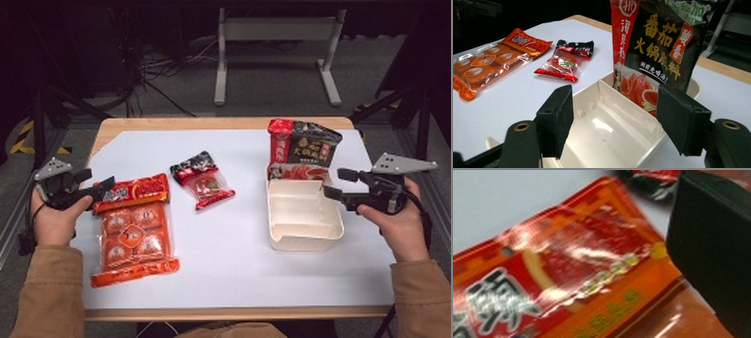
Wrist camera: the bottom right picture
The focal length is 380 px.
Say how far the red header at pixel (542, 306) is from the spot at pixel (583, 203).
8.0cm
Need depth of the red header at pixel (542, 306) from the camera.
19.3cm
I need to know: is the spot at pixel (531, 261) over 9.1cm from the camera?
Yes
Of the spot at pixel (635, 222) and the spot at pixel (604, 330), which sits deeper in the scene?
The spot at pixel (635, 222)
